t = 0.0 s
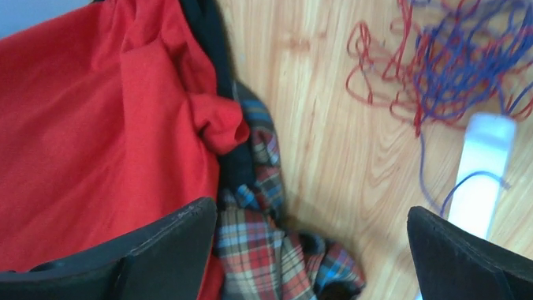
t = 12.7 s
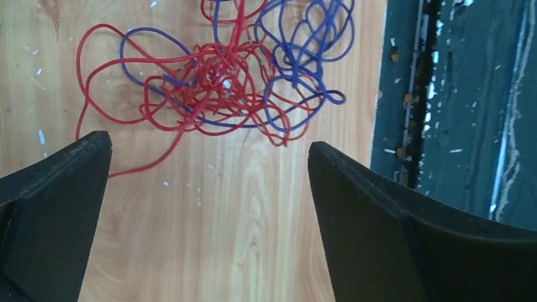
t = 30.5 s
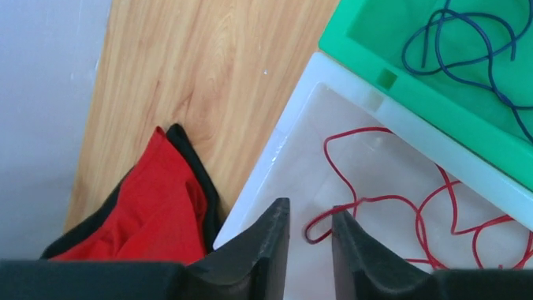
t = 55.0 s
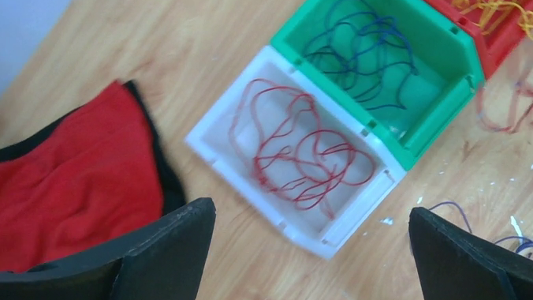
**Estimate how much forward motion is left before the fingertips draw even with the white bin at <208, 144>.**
The white bin at <208, 144>: 142 millimeters.

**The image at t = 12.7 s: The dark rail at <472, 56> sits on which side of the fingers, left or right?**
Looks like right.

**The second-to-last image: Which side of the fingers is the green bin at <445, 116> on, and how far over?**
49 millimeters right to line up with the green bin at <445, 116>.

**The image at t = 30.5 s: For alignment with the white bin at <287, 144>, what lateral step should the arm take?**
It's 11 millimeters left.

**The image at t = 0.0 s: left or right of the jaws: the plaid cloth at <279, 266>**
I'd say left.

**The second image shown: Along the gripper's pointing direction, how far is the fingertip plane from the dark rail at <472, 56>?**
About 115 millimeters along the axis.

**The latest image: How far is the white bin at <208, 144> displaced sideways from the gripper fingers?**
101 millimeters left, more or less.

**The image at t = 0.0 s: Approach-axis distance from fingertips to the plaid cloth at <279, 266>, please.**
Close to 59 millimeters.

